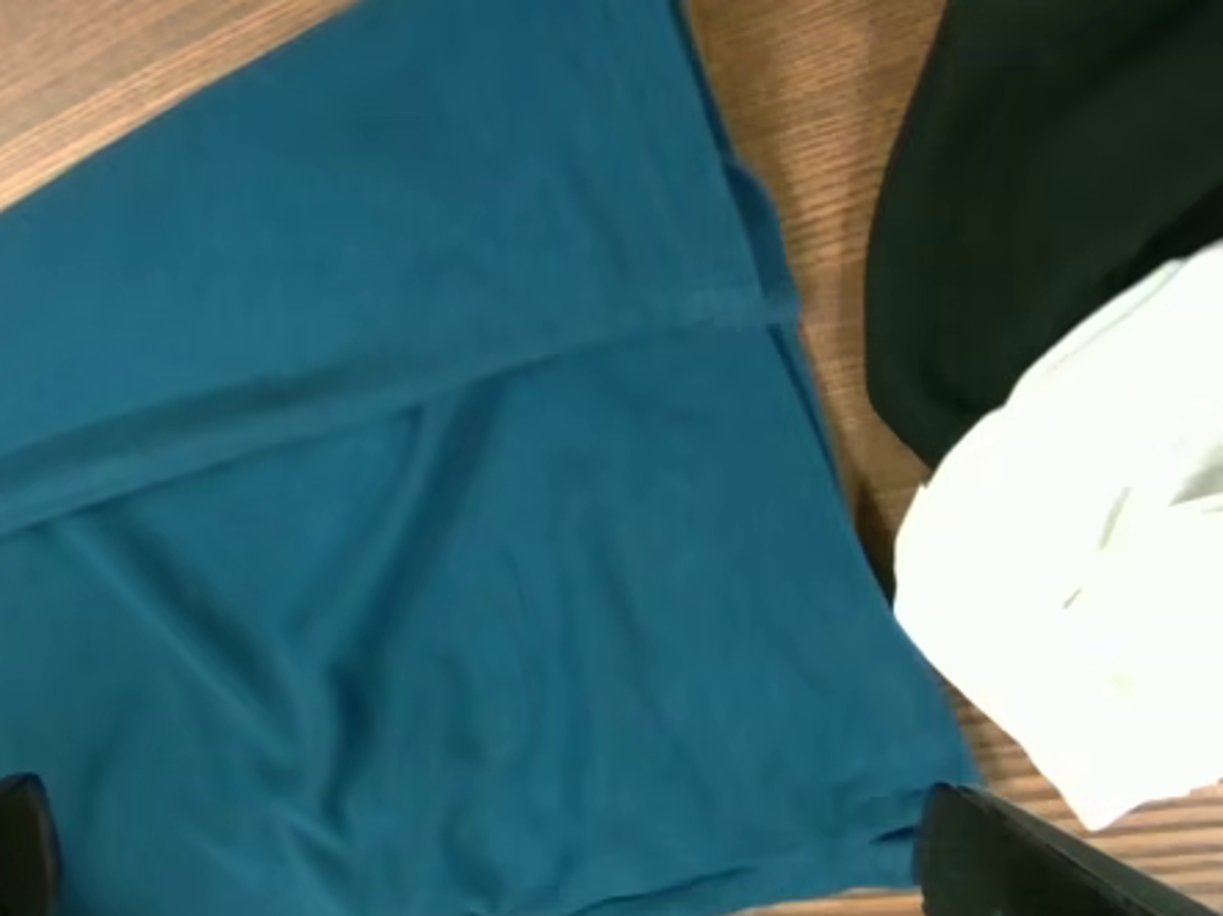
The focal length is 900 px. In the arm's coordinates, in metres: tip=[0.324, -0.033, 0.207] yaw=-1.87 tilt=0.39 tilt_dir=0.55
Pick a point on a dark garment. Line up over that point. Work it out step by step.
Dark garment: pixel (1113, 120)
Going straight down, the gripper lands at: (703, 494)
Gap right in the picture ≈ 0.096 m
Gap up in the picture ≈ 0.103 m
Picture right, in the arm's axes = (cos(yaw), sin(yaw)) = (cos(-1.87), sin(-1.87)) = (-0.295, -0.956)
Picture up, in the arm's axes = (-sin(yaw), cos(yaw)) = (0.956, -0.295)
Move = gap right · picture right + gap up · picture up = 0.096 · (-0.295, -0.956) + 0.103 · (0.956, -0.295) = (0.070, -0.122) m
Goal = tip + move = (0.324, -0.033) + (0.070, -0.122) = (0.394, -0.155) m
Length of the move = √(0.070² + (-0.122)²) = 0.141 m
Lined up before the move (within 0.02 m)? 0.141 ≥ 0.02, so no
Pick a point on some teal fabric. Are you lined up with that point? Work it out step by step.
Teal fabric: pixel (278, 510)
Going straight down, the gripper lands at: (703, 494)
Gap right in the picture ≈ -0.164 m
Gap up in the picture ≈ -0.017 m
Picture right, in the arm's axes = (cos(yaw), sin(yaw)) = (cos(-1.87), sin(-1.87)) = (-0.295, -0.956)
Picture up, in the arm's axes = (-sin(yaw), cos(yaw)) = (0.956, -0.295)
Move = gap right · picture right + gap up · picture up = -0.164 · (-0.295, -0.956) + (-0.017) · (0.956, -0.295) = (0.032, 0.162) m
Goal = tip + move = (0.324, -0.033) + (0.032, 0.162) = (0.356, 0.129) m
Length of the move = √(0.032² + 0.162²) = 0.165 m
Lined up (within 0.02 m)? 0.165 ≥ 0.02, so no
